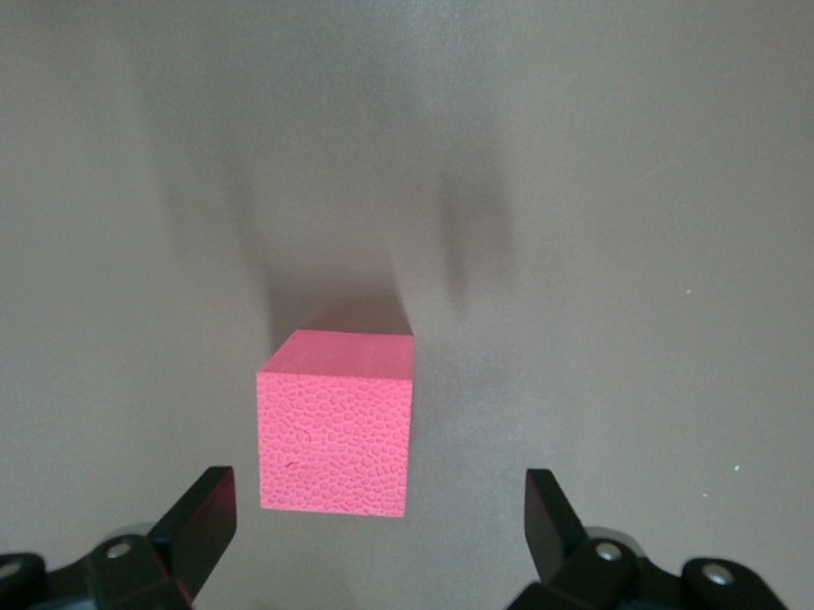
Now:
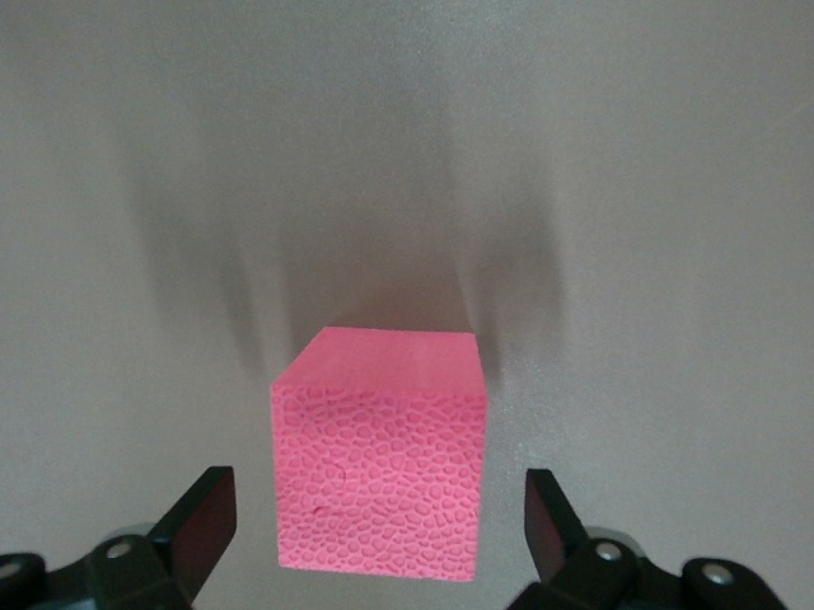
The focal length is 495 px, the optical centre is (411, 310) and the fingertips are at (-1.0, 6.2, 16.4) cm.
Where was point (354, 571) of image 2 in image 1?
[316, 510]
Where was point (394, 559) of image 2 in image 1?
[346, 501]
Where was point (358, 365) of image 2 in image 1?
[321, 358]
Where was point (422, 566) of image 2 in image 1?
[366, 505]
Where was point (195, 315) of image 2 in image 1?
[194, 317]
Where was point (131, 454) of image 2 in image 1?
[135, 435]
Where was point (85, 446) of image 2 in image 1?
[95, 431]
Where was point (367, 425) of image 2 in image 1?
[327, 401]
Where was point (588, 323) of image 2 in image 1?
[501, 329]
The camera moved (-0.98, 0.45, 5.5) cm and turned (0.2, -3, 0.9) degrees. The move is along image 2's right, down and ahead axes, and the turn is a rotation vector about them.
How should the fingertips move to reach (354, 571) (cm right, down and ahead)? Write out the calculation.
Same point in image 1: (316, 510)
Lens distortion: small
Without the rotation = (316, 510) rotated by (-0.2, 3, -0.9) degrees = (346, 512)
Disparity in y = 512 - 571 = -59 px
Pixels from centre = 512 - 310 = 202 px
Depth = (focal length × move down - pixels from centre × move ahead) / disparity = (495 × 0.45 - 202 × 5.5) / (-59) = (222.75 - 1111) / (-59) = -888.25 / (-59) = 15.1 cm
Right of the camera = (x - centre x) × depth / focal length = (354 - 411) × 15.1 / 495 = -1.7 cm
Down from the camera = (y - centre y) × depth / focal length = (571 - 310) × 15.1 / 495 = 8.0 cm
Offset = (right, down, depth) - fingertips = (-1.7, 8.0, 15.1) - (-1.0, 6.2, 16.4) = (-0.7, 1.8, -1.3) cm
Between the fingers? maybe
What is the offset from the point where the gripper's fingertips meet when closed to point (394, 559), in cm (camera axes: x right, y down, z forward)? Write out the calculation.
Same point in image 1: (346, 501)
Lens distortion: small
Without the rotation = (346, 501) rotated by (-0.2, 3, -0.9) degrees = (375, 503)
Disparity in y = 503 - 559 = -56 px
Pixels from centre = 503 - 310 = 193 px
Depth = (focal length × move down - pixels from centre × move ahead) / disparity = (495 × 0.45 - 193 × 5.5) / (-56) = (222.75 - 1061.5) / (-56) = -838.75 / (-56) = 15.0 cm
Right of the camera = (x - centre x) × depth / focal length = (394 - 411) × 15.0 / 495 = -0.5 cm
Down from the camera = (y - centre y) × depth / focal length = (559 - 310) × 15.0 / 495 = 7.5 cm
Offset = (right, down, depth) - fingertips = (-0.5, 7.5, 15.0) - (-1.0, 6.2, 16.4) = (0.5, 1.3, -1.4) cm
Between the fingers? maybe
